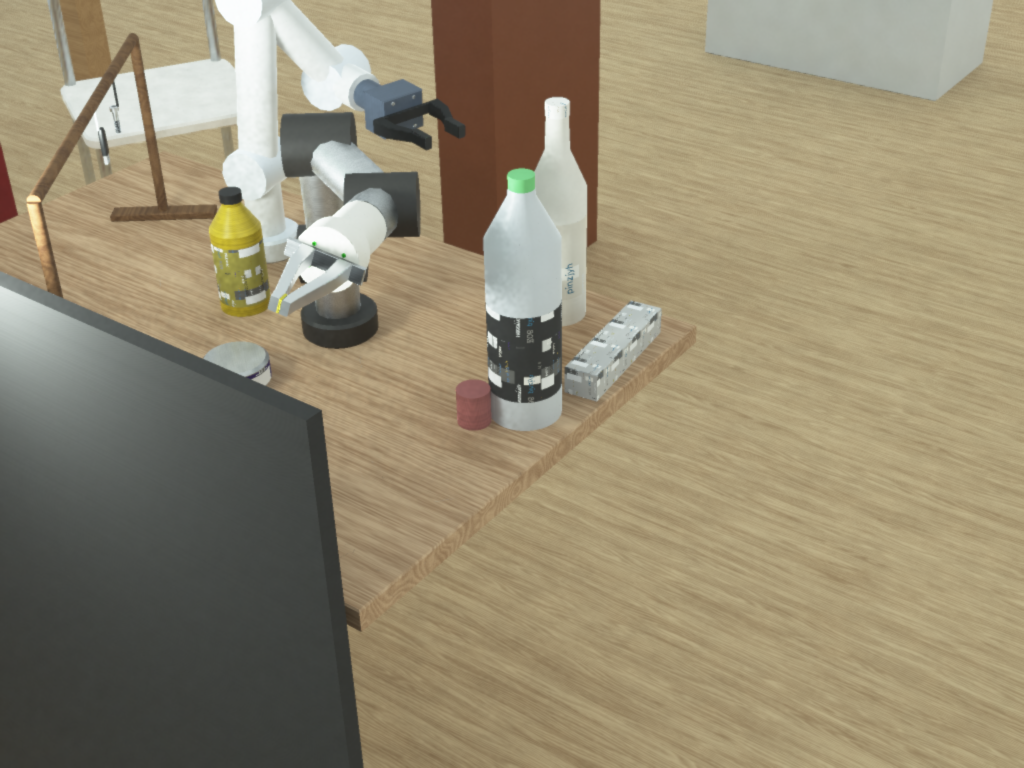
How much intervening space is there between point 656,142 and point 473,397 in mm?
2806

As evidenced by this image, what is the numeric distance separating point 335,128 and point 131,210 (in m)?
0.626

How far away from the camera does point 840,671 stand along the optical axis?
2.334 metres

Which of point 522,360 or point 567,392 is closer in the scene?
point 522,360

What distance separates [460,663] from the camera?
2368 mm

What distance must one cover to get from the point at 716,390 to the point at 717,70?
204.2 centimetres

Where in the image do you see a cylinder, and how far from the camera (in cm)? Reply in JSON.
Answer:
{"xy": [473, 404], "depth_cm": 159.7}

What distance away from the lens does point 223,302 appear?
185.4cm

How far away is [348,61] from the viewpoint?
192.9cm

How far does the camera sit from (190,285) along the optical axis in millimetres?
1931

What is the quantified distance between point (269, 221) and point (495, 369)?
54.7 cm

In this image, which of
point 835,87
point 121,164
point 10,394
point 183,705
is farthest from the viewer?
point 835,87

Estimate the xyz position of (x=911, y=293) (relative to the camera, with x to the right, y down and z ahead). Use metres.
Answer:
(1.005, -0.228, 3.420)

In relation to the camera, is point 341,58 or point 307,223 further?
point 341,58

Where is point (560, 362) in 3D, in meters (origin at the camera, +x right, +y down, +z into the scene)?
(0.057, -0.025, 1.599)

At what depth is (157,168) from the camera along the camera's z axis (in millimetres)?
2069

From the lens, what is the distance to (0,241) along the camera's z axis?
2059mm

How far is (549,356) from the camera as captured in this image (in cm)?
157.0
